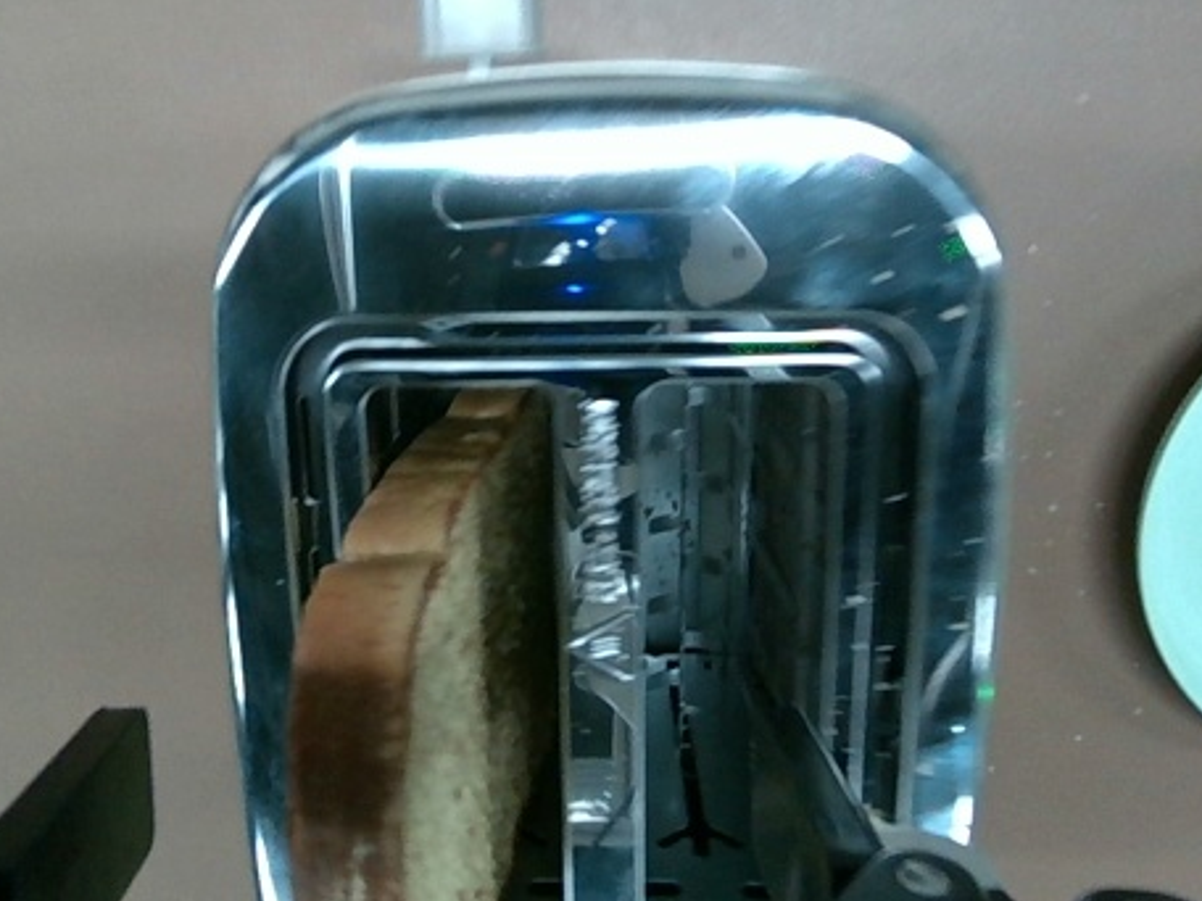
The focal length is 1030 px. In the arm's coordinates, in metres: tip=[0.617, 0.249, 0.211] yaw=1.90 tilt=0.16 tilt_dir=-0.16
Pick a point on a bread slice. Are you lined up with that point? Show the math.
Bread slice: pixel (425, 694)
Spot straight below the gripper: (476, 640)
Gap right in the picture ≈ -0.006 m
Gap up in the picture ≈ 0.003 m
Picture right, in the arm's axes = (cos(yaw), sin(yaw)) = (cos(1.90), sin(1.90)) = (-0.323, 0.946)
Picture up, in the arm's axes = (-sin(yaw), cos(yaw)) = (-0.946, -0.323)
Move = gap right × picture right + gap up × picture up = -0.006 × (-0.323, 0.946) + 0.003 × (-0.946, -0.323) = (-0.001, -0.007) m
New position = tip + move = (0.617, 0.249) + (-0.001, -0.007) = (0.616, 0.242) m
Length of the move = √((-0.001)² + (-0.007)²) = 0.007 m
Lined up (within 0.02 m)? 0.007 < 0.02, so yes
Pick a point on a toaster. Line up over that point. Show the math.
Toaster: pixel (736, 267)
Spot straight below the gripper: (476, 640)
Gap right in the picture ≈ 0.047 m
Gap up in the picture ≈ 0.069 m
Picture right, in the arm's axes = (cos(yaw), sin(yaw)) = (cos(1.90), sin(1.90)) = (-0.323, 0.946)
Picture up, in the arm's axes = (-sin(yaw), cos(yaw)) = (-0.946, -0.323)
Move = gap right × picture right + gap up × picture up = 0.047 × (-0.323, 0.946) + 0.069 × (-0.946, -0.323) = (-0.080, 0.022) m
New position = tip + move = (0.617, 0.249) + (-0.080, 0.022) = (0.537, 0.271) m
Length of the move = √((-0.080)² + 0.022²) = 0.083 m
Lined up already (within 0.02 m)? 0.083 ≥ 0.02, so no
